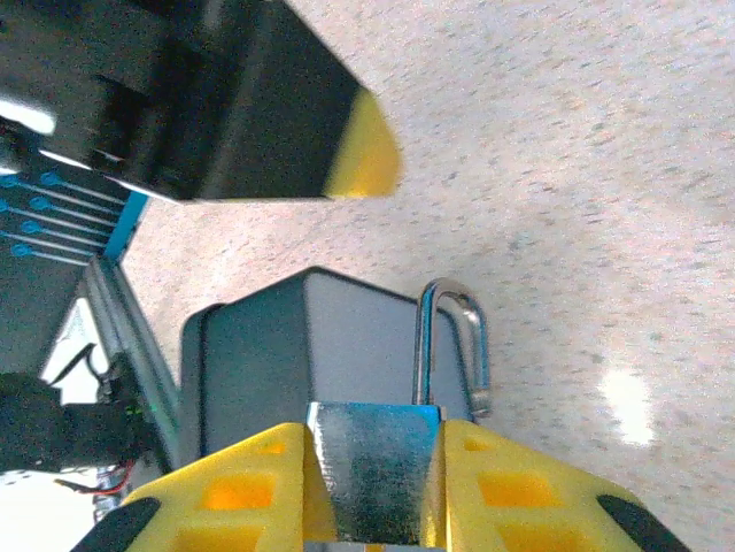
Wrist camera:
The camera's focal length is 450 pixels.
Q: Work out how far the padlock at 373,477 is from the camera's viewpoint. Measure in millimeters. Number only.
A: 81
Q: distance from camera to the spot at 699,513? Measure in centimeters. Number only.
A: 17.5
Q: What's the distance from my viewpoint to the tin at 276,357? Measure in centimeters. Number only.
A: 16.5
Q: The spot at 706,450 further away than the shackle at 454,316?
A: No
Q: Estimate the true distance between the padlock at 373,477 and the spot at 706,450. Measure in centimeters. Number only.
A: 16.8
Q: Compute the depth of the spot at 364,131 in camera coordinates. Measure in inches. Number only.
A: 5.3
